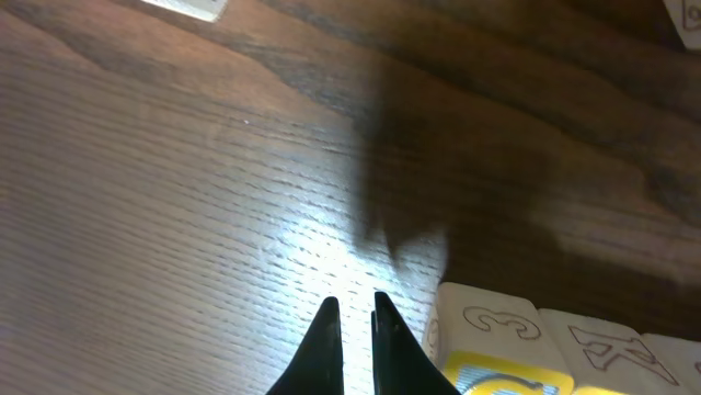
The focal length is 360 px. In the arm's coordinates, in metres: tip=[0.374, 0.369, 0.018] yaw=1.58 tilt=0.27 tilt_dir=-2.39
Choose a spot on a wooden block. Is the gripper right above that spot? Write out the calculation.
Wooden block: pixel (490, 347)
Where the gripper would land: (360, 284)
Error right in the picture ~ 0.036 m
Error up in the picture ~ 0.001 m
Picture right, in the arm's axes = (cos(yaw), sin(yaw)) = (cos(1.58), sin(1.58)) = (-0.009, 1.000)
Picture up, in the arm's axes = (-sin(yaw), cos(yaw)) = (-1.000, -0.009)
Move = error right * picture right + error up * picture up = 0.036 * (-0.009, 1.000) + 0.001 * (-1.000, -0.009) = (-0.001, 0.036) m
Target = tip + move = (0.374, 0.369) + (-0.001, 0.036) = (0.373, 0.405) m
Distance to move = sqrt((-0.001)**2 + 0.036**2) = 0.036 m
Lined up (within 0.02 m)? 0.036 >= 0.02, so no
